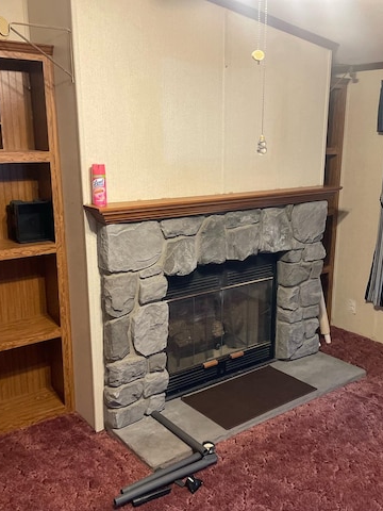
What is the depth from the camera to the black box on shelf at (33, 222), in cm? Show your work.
Edges: (6, 222), (53, 222)
Actual size across the line of sight ≈ 24.9 cm
Size in the image = 53 - 6 = 47 px
Focal length ≈ 510 px
Distance = focal length · actual size / size in the image = 510 · 24.9 / 47 = 270.2 cm
